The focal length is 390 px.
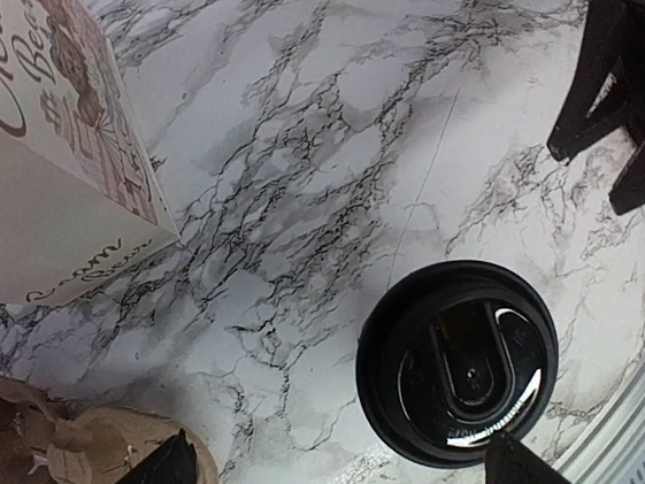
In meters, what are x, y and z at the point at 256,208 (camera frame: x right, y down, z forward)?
(-0.046, -0.023, 0.268)

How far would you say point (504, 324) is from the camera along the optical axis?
13.2 cm

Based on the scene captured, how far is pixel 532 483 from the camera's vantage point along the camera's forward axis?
2.42 inches

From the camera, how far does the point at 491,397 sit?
128 millimetres

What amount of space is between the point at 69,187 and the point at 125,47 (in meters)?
0.23

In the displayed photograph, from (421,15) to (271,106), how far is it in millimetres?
166

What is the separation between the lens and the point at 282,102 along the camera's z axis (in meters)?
0.28

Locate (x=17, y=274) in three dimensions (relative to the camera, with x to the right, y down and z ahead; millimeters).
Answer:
(-160, 15, 161)

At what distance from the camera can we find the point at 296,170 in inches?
10.78

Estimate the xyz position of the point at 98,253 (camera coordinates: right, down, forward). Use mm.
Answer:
(-127, 5, 195)

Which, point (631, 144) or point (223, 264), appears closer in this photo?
point (223, 264)

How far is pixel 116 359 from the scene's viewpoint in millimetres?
245

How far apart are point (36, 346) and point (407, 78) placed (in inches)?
14.45

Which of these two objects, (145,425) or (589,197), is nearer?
(145,425)

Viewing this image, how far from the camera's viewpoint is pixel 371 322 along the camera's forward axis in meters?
0.15

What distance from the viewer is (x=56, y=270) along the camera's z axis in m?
0.18

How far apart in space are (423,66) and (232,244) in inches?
8.29

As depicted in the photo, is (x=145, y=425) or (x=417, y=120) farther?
(x=417, y=120)

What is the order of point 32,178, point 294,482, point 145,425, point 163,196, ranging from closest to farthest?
point 32,178 < point 145,425 < point 294,482 < point 163,196

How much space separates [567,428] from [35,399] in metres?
0.40

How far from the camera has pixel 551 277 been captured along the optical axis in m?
0.27

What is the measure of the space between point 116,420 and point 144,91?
0.25 m

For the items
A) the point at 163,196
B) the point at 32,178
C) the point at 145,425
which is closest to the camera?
the point at 32,178
